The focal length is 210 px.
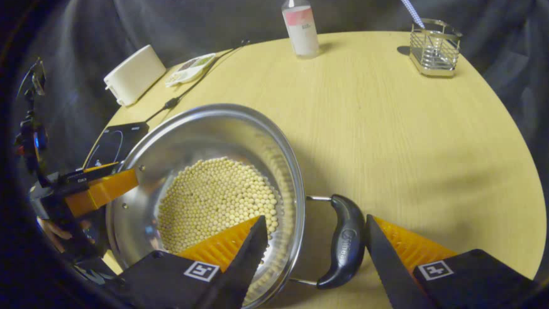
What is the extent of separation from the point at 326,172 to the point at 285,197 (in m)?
0.065

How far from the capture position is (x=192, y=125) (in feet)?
0.809

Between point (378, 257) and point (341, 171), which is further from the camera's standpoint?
point (341, 171)

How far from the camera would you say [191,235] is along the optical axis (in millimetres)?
221

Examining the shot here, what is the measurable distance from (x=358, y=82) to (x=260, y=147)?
0.221 meters

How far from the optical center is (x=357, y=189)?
200 millimetres

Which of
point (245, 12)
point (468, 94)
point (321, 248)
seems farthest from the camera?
point (245, 12)

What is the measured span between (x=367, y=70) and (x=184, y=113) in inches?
12.69

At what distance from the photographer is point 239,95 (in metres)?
0.377

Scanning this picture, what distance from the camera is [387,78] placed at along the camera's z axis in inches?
11.28

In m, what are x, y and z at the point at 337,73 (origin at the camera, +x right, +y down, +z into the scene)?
(0.111, -0.169, 0.331)

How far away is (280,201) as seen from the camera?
21.4 centimetres

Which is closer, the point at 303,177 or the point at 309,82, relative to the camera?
the point at 303,177

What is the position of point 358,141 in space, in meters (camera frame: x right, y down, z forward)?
(0.104, -0.018, 0.234)

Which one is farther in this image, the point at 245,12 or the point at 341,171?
the point at 245,12

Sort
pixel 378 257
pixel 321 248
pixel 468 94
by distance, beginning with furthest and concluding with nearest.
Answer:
pixel 468 94
pixel 321 248
pixel 378 257

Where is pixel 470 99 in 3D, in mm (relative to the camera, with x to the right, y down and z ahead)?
(315, -99, 200)

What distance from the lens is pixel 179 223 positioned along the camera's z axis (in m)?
0.236

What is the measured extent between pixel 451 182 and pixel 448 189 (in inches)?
0.48

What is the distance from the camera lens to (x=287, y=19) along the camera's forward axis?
0.326m

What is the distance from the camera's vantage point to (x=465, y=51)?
32.5 centimetres

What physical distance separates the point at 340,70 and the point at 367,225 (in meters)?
0.323

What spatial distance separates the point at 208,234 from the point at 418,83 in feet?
1.332
